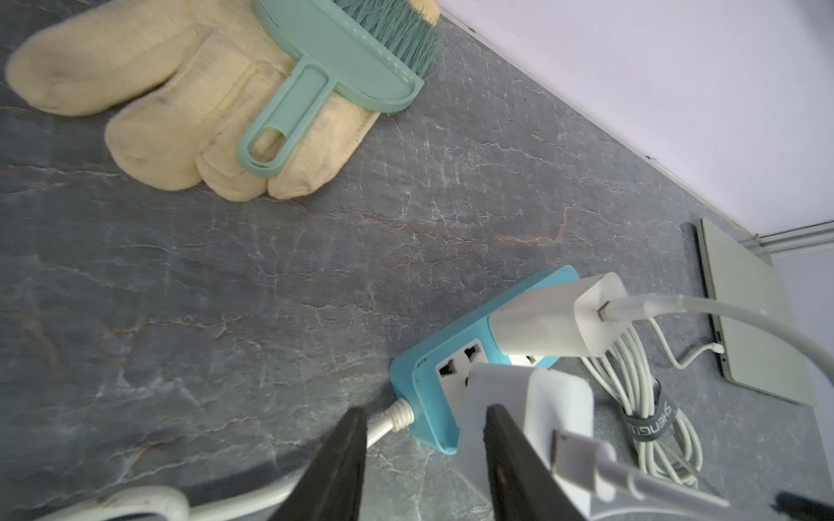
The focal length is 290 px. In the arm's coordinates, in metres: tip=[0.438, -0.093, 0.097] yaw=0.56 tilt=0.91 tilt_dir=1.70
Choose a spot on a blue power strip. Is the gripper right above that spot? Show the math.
Blue power strip: pixel (415, 380)
Spot straight below the gripper: (350, 399)
Offset right in the picture ~ 0.025 m
Offset up in the picture ~ 0.010 m
Picture right, in the arm's axes = (cos(yaw), sin(yaw)) = (cos(0.56), sin(0.56)) = (0.847, 0.531)
Picture up, in the arm's axes = (-sin(yaw), cos(yaw)) = (-0.531, 0.847)
Move = offset right * picture right + offset up * picture up = 0.025 * (0.847, 0.531) + 0.010 * (-0.531, 0.847) = (0.016, 0.022) m
Goal = tip + move = (0.438, -0.093) + (0.016, 0.022) = (0.454, -0.071) m
Length of the move = sqrt(0.016**2 + 0.022**2) = 0.027 m
Lined up (within 0.02 m)? 0.027 >= 0.02, so no
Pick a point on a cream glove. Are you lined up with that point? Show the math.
Cream glove: pixel (91, 62)
Spot straight below the gripper: (350, 399)
Offset right in the picture ~ -0.136 m
Offset up in the picture ~ 0.139 m
Picture right, in the arm's axes = (cos(yaw), sin(yaw)) = (cos(0.56), sin(0.56)) = (0.847, 0.531)
Picture up, in the arm's axes = (-sin(yaw), cos(yaw)) = (-0.531, 0.847)
Move = offset right * picture right + offset up * picture up = -0.136 * (0.847, 0.531) + 0.139 * (-0.531, 0.847) = (-0.189, 0.046) m
Goal = tip + move = (0.438, -0.093) + (-0.189, 0.046) = (0.249, -0.047) m
Length of the move = sqrt((-0.189)**2 + 0.046**2) = 0.195 m
Lined up (within 0.02 m)? 0.195 >= 0.02, so no
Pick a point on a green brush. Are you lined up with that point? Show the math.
Green brush: pixel (363, 47)
Spot straight below the gripper: (350, 399)
Offset right in the picture ~ -0.014 m, after correcting for the viewing angle (in raw pixels, the point is right of the landing spot)
Offset up in the picture ~ 0.213 m
Picture right, in the arm's axes = (cos(yaw), sin(yaw)) = (cos(0.56), sin(0.56)) = (0.847, 0.531)
Picture up, in the arm's axes = (-sin(yaw), cos(yaw)) = (-0.531, 0.847)
Move = offset right * picture right + offset up * picture up = -0.014 * (0.847, 0.531) + 0.213 * (-0.531, 0.847) = (-0.125, 0.173) m
Goal = tip + move = (0.438, -0.093) + (-0.125, 0.173) = (0.313, 0.080) m
Length of the move = sqrt((-0.125)**2 + 0.173**2) = 0.213 m
Lined up (within 0.02 m)? 0.213 >= 0.02, so no
